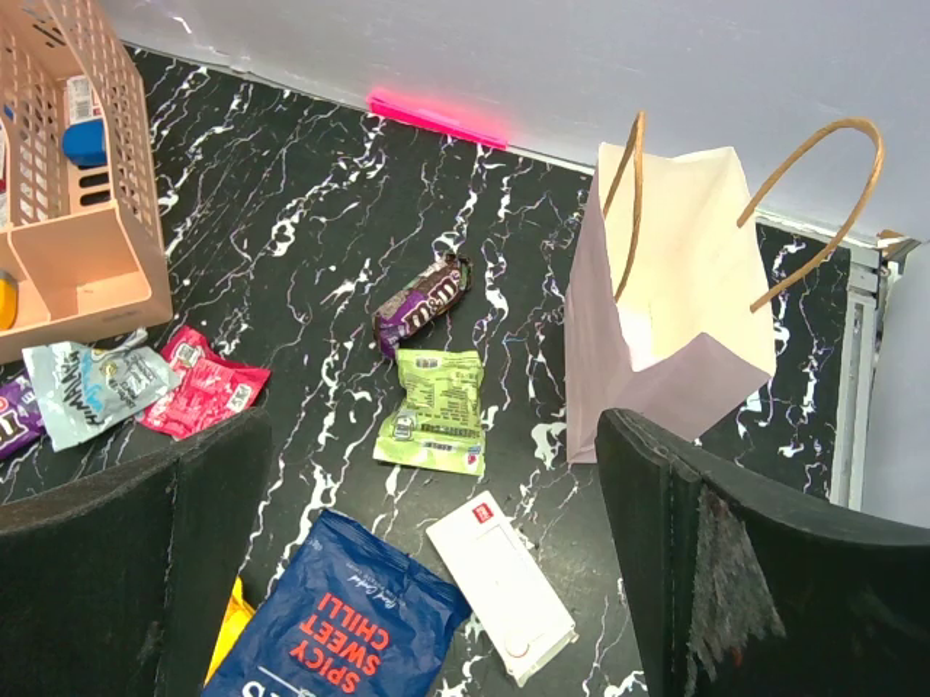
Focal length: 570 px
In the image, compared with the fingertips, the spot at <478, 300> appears higher.
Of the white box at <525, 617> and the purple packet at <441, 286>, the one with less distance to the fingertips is the white box.
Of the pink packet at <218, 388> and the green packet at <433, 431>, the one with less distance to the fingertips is the green packet.
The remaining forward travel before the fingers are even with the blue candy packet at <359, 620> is 1.1 inches.
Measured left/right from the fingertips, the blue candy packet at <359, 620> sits 2.6 inches left.
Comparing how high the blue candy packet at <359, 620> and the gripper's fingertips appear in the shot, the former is lower.
